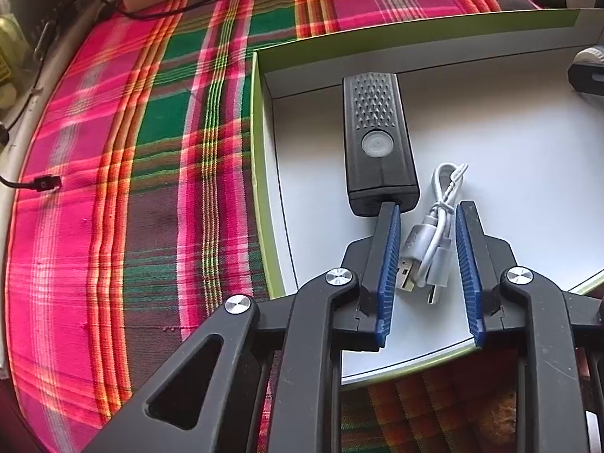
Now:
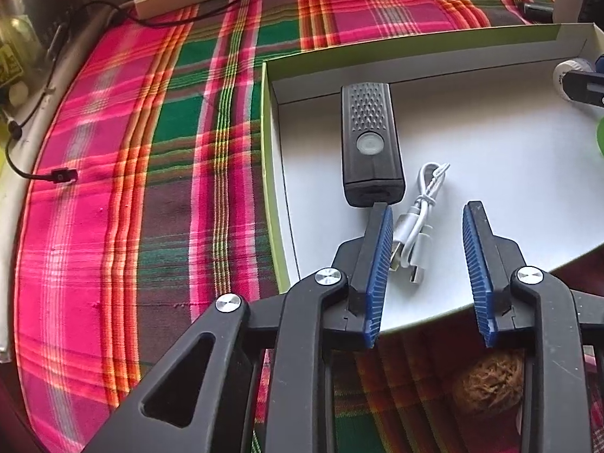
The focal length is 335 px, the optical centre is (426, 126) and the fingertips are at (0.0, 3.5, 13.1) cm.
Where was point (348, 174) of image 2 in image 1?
[353, 179]
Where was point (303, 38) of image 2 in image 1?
[299, 26]
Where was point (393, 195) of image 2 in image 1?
[406, 203]
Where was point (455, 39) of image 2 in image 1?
[464, 24]
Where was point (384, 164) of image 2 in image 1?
[394, 168]
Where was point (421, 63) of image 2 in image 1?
[429, 51]
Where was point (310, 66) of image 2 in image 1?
[307, 56]
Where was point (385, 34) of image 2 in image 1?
[388, 19]
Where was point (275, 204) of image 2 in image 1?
[268, 214]
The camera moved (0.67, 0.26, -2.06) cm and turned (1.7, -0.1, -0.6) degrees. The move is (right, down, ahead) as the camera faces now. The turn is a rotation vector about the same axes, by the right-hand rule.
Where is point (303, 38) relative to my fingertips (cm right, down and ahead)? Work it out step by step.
Same point in image 1: (299, 26)
Lens distortion: too large to triangulate
Depth by eye ≈ 24.0 cm
Right of the camera ≈ -9.5 cm
Down from the camera ≈ -6.8 cm
From the fingertips = (right, down, depth) - fingertips = (-9.5, -6.8, 24.0) - (0.0, 3.5, 13.1) = (-9.5, -10.3, 10.9) cm
Would the fingertips close on that exact spot? no
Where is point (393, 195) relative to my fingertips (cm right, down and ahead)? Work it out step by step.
Same point in image 1: (406, 203)
Lens distortion: small
Without the rotation = (406, 203) rotated by (-1.7, 0.1, 0.6) degrees = (406, 213)
Disparity in y = 213 - 195 = 18 px
Pixels from centre = 213 - 126 = 87 px
Depth = (focal length · move down - pixels from centre · move ahead) / disparity = (335 · 0.26 - 87 · (-2.06)) / 18 = (87.1 - (-179.22)) / 18 = 266.32 / 18 = 14.8 cm
Right of the camera = (x - centre x) · depth / focal length = (393 - 426) · 14.8 / 335 = -1.5 cm
Down from the camera = (y - centre y) · depth / focal length = (195 - 126) · 14.8 / 335 = 3.0 cm
From the fingertips = (right, down, depth) - fingertips = (-1.5, 3.0, 14.8) - (0.0, 3.5, 13.1) = (-1.5, -0.5, 1.7) cm
Would the fingertips close on that exact spot? no
